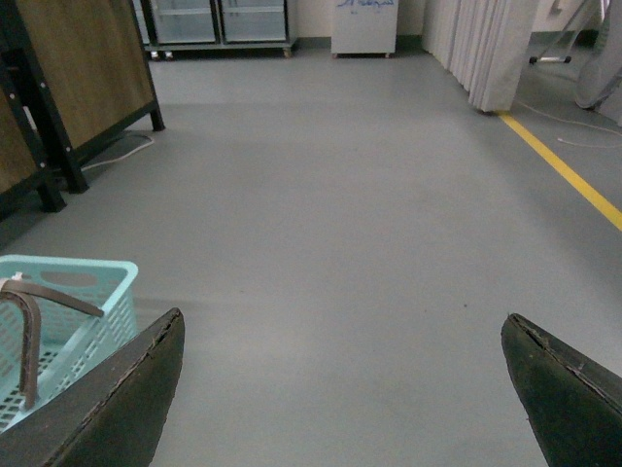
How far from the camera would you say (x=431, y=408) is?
671 millimetres

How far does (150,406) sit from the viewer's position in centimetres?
8.1

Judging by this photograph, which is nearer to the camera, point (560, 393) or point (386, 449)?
point (560, 393)

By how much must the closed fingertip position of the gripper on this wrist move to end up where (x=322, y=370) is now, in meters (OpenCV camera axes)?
(0.013, 0.232, 0.645)

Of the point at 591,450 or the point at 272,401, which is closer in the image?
the point at 591,450

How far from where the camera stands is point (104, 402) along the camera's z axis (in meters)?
0.067

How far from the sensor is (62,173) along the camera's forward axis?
1.358 metres

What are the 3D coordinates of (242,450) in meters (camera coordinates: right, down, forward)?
(-0.112, 0.346, 0.626)

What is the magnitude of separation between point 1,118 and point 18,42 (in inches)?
9.54

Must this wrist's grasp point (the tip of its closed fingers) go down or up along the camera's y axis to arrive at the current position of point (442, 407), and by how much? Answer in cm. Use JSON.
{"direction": "down", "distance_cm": 27.2}

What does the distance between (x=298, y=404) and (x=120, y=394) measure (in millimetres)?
674

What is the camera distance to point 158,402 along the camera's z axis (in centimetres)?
8.5

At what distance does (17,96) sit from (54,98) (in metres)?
0.142

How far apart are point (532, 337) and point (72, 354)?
631mm

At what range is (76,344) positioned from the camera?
56.5 centimetres

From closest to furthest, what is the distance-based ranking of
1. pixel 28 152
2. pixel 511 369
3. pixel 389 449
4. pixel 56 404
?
pixel 56 404 → pixel 511 369 → pixel 389 449 → pixel 28 152

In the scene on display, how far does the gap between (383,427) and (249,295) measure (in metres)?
0.423

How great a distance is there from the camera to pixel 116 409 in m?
0.070

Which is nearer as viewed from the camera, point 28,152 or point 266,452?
point 266,452

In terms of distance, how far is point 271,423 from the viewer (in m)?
0.661

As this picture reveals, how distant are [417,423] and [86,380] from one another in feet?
2.238

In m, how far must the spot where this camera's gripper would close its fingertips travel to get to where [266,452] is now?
0.619

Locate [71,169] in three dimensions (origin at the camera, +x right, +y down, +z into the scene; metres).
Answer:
(-0.842, -0.241, 1.347)

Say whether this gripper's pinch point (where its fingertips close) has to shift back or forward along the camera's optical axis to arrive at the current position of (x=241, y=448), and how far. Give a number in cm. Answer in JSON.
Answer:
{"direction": "forward", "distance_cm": 52.8}

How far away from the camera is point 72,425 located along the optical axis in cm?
6.2

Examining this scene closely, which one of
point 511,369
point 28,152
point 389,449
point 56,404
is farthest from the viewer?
point 28,152

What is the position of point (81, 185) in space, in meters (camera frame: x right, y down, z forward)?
(-0.833, -0.192, 1.390)
